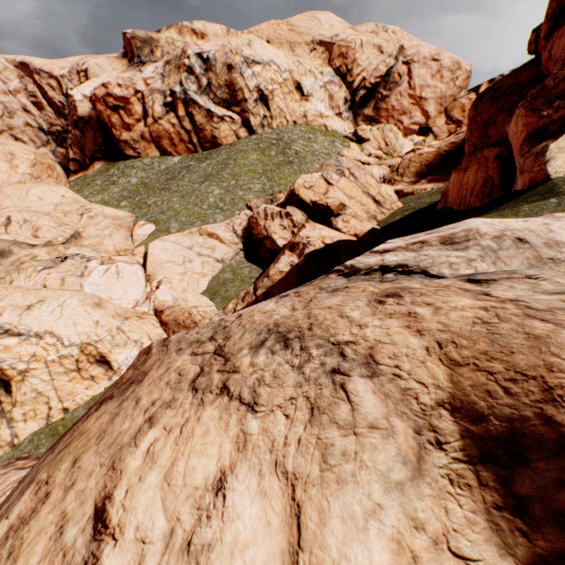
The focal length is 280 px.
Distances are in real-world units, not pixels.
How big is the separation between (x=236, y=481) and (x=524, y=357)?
4.23 ft

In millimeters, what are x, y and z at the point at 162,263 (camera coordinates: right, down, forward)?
(-10447, -1658, 24672)

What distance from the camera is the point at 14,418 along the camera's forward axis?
1495 centimetres

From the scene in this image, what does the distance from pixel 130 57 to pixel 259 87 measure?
3441cm

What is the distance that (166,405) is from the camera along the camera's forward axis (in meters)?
1.85

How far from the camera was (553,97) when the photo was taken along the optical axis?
24.6 feet

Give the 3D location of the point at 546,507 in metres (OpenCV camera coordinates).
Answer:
(0.80, 0.68, 0.86)

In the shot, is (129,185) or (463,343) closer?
(463,343)

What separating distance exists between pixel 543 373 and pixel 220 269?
2588 centimetres

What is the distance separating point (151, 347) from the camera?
3.72 metres

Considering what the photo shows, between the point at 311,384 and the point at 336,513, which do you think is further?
the point at 311,384

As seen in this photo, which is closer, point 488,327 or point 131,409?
point 488,327

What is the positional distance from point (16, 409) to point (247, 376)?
65.7 feet

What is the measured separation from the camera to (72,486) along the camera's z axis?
1387 mm

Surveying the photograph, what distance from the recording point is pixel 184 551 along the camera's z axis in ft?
3.38

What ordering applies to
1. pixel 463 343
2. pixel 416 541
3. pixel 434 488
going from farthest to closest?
1. pixel 463 343
2. pixel 434 488
3. pixel 416 541

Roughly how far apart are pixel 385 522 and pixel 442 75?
74139 millimetres

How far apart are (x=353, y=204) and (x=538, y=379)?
26.6 metres

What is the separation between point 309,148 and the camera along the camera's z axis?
43.5 m

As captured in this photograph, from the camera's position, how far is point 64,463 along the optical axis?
1614 millimetres

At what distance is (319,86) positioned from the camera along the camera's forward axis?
2088 inches

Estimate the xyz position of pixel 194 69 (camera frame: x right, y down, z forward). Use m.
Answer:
(-13.52, -32.81, 43.47)

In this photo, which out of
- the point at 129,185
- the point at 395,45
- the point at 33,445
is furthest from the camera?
the point at 395,45
